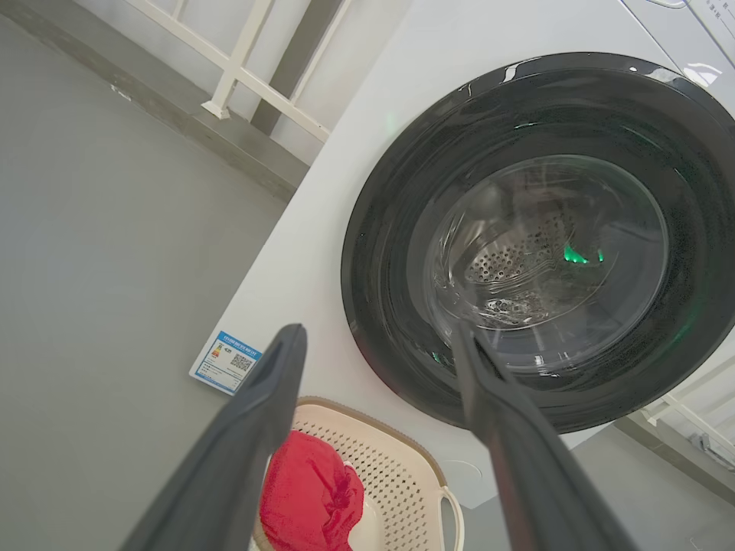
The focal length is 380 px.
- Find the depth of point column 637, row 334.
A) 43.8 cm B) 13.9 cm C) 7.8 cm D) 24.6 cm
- A) 43.8 cm
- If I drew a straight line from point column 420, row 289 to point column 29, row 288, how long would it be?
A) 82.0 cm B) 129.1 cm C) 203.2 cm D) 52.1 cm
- D) 52.1 cm
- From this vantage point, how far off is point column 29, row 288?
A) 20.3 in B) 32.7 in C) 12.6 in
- A) 20.3 in
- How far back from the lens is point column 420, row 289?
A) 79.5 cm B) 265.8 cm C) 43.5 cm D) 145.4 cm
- C) 43.5 cm
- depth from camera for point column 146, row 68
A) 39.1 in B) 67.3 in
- A) 39.1 in
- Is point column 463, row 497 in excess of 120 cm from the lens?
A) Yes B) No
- B) No
